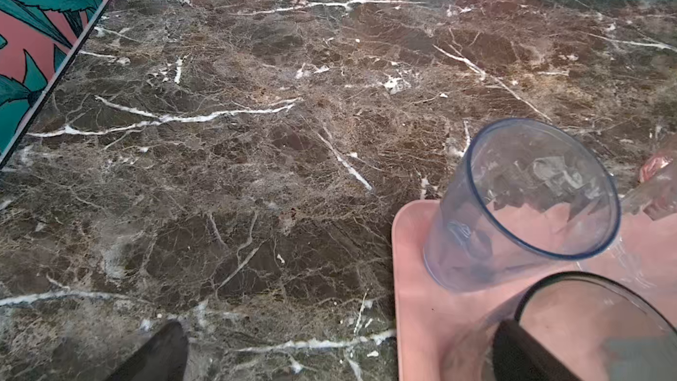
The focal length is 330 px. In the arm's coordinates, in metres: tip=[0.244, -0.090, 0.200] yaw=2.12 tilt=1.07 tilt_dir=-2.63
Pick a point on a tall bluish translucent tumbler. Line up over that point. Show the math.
Tall bluish translucent tumbler: pixel (526, 165)
Spot straight below the gripper: (314, 372)
Offset right in the picture ≈ 0.137 m
Offset up in the picture ≈ 0.106 m
Picture right, in the arm's axes = (cos(yaw), sin(yaw)) = (cos(2.12), sin(2.12)) = (-0.522, 0.853)
Picture up, in the arm's axes = (-sin(yaw), cos(yaw)) = (-0.853, -0.522)
Move = offset right × picture right + offset up × picture up = 0.137 × (-0.522, 0.853) + 0.106 × (-0.853, -0.522) = (-0.162, 0.062) m
New position = tip + move = (0.244, -0.090) + (-0.162, 0.062) = (0.082, -0.028) m
Distance to move = √((-0.162)² + 0.062²) = 0.173 m
Lined up to begin with (within 0.02 m)? 0.173 ≥ 0.02, so no
